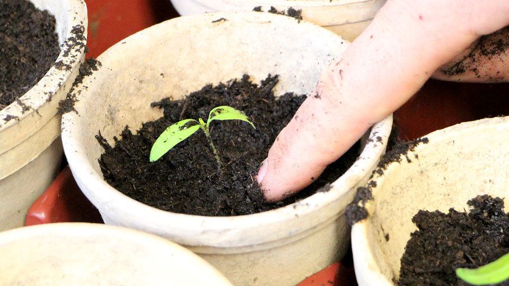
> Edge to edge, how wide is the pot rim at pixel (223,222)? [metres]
~0.083 m
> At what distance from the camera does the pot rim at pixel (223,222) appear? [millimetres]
~247 mm
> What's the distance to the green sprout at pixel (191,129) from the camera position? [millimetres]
~275 mm
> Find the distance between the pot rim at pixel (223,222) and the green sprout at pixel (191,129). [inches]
~1.5 in
